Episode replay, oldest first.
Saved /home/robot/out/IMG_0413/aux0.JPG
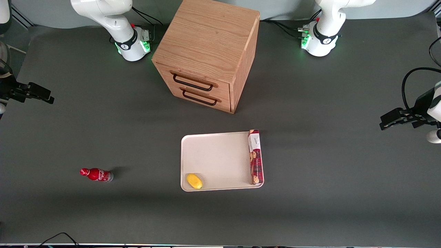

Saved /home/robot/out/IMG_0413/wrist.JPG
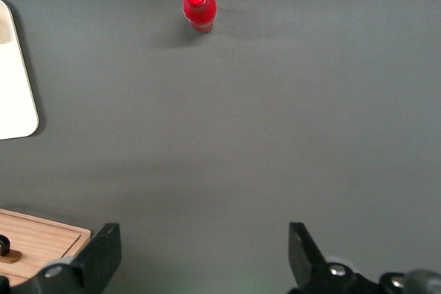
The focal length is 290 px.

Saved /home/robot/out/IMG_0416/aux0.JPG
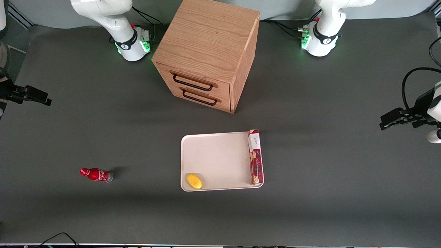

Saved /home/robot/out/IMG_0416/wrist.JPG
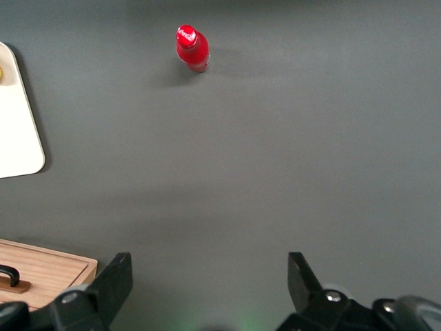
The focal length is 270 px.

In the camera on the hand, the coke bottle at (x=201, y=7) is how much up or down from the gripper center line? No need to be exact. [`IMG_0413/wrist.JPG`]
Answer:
Go 187 millimeters up.
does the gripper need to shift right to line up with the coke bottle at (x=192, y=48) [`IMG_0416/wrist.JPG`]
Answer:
No.
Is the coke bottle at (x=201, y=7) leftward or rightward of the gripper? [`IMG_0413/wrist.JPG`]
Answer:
left
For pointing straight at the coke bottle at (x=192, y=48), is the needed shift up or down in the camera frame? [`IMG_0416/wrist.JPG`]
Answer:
Up.
